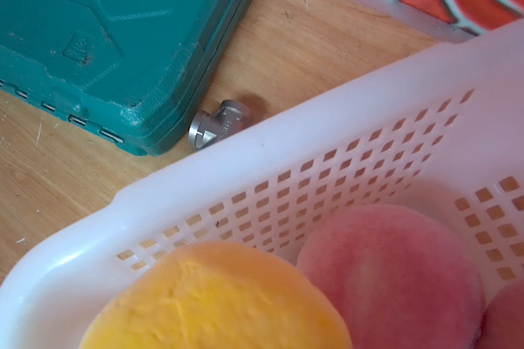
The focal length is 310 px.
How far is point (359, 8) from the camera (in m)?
0.253
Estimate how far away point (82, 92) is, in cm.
19.1
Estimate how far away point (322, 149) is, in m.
0.123
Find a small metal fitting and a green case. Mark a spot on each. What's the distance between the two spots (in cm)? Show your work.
Small metal fitting: pixel (217, 125), depth ≈ 21.9 cm
Green case: pixel (73, 25), depth ≈ 20.1 cm
Gap in the image plane ≈ 10.9 cm
Depth gap = 21.9 − 20.1 = 1.8 cm
Distance = √(gap in the image plane² + depth gap²) = √(10.9² + 1.8²) = 11.0 cm
